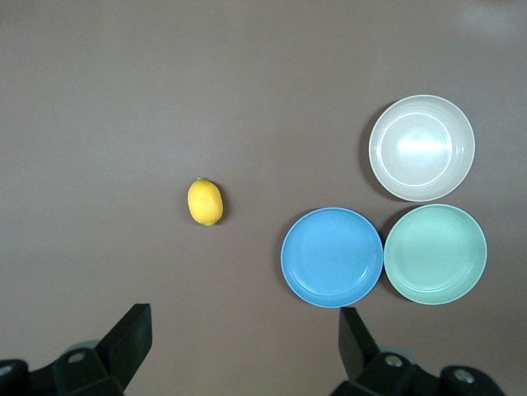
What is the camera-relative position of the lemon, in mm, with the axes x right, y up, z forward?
[-106, -5, 565]
